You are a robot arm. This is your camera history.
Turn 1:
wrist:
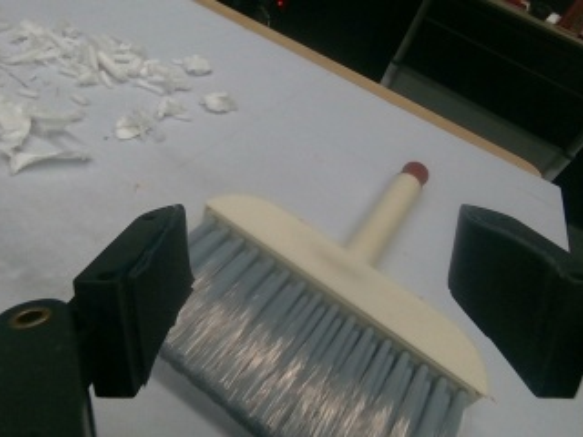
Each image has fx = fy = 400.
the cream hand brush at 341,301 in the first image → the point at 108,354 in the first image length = 148 mm.
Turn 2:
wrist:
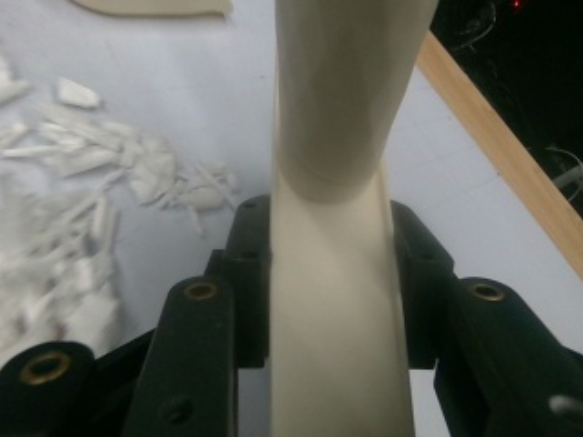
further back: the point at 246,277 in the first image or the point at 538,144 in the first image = The point at 538,144 in the first image.
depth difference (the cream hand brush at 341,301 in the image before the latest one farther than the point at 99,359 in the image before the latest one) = 135 mm.
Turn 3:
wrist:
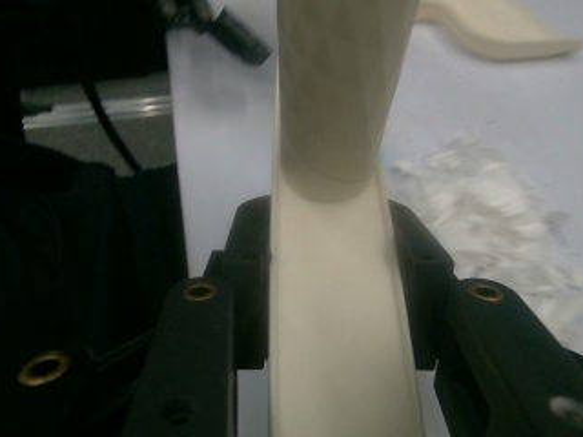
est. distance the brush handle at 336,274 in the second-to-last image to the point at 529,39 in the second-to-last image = 1727 mm.
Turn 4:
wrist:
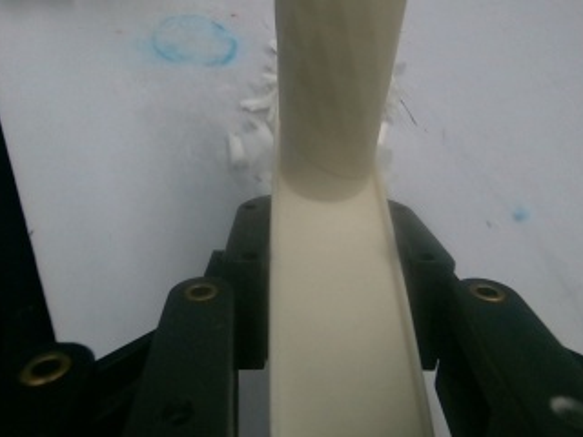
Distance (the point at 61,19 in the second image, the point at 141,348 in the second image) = 216 mm.
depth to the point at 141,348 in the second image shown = 70 mm.
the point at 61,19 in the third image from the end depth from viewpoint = 211 mm.
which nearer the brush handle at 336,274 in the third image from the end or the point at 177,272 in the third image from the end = The brush handle at 336,274 in the third image from the end.
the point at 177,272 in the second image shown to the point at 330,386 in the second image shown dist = 114 mm.
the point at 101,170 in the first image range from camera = 231 mm.
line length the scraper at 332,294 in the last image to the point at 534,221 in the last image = 189 mm.
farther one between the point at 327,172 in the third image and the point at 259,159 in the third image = The point at 259,159 in the third image.
